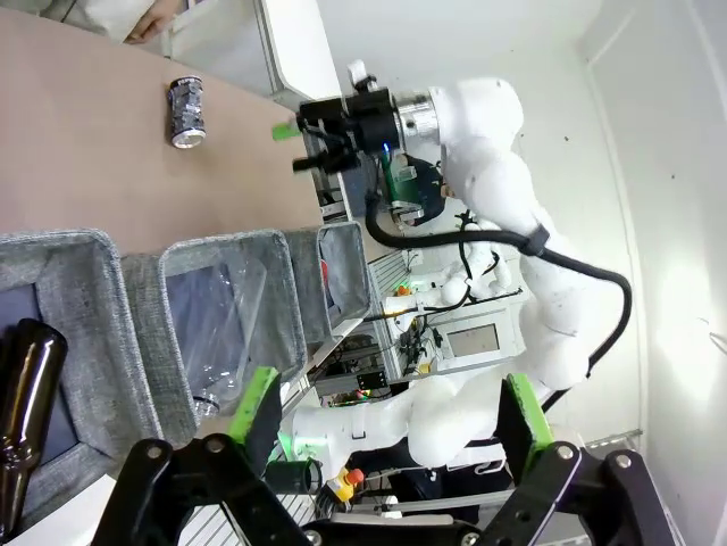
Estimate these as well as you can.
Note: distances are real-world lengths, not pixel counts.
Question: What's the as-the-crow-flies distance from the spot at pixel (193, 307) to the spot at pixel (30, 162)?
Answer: 331 mm

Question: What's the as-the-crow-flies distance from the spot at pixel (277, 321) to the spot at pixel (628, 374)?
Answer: 3838 mm

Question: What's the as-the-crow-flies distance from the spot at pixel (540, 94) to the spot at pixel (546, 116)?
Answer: 208 mm

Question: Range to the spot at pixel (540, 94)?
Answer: Roughly 3142 mm.

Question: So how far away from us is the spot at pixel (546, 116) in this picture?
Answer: I'd say 3157 mm.

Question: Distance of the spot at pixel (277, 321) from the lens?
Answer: 759 mm from the camera.

